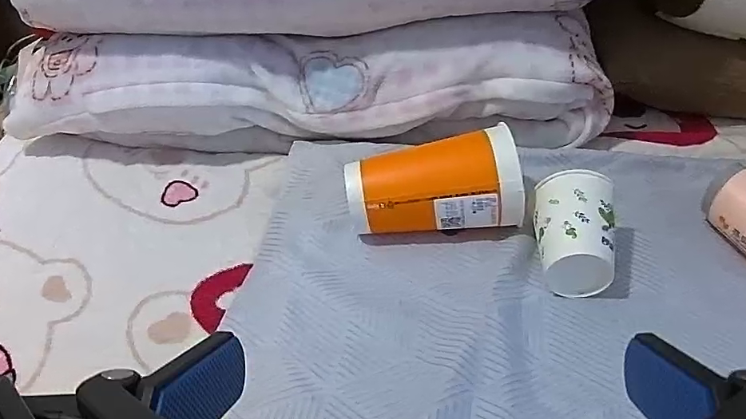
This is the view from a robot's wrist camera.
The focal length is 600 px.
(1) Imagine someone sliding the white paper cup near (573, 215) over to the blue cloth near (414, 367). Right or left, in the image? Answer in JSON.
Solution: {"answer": "left"}
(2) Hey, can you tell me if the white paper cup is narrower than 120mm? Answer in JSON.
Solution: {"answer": true}
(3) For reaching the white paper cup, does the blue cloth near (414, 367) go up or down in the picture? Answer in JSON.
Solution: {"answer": "up"}
